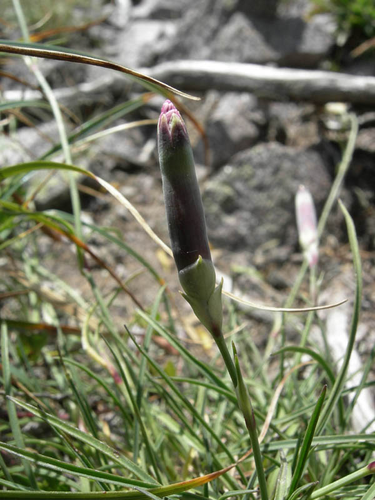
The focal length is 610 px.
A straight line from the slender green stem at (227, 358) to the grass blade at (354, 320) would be 1.4 inches long.
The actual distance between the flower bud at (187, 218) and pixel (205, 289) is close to 0.4 inches.
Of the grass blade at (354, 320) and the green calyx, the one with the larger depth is the grass blade.
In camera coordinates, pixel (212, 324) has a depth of 3.3 inches.
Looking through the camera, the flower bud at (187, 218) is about 3.2 inches away.
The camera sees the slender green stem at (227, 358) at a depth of 3.3 inches.
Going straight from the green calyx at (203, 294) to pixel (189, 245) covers 0.3 inches.
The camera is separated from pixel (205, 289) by 3.3 inches.
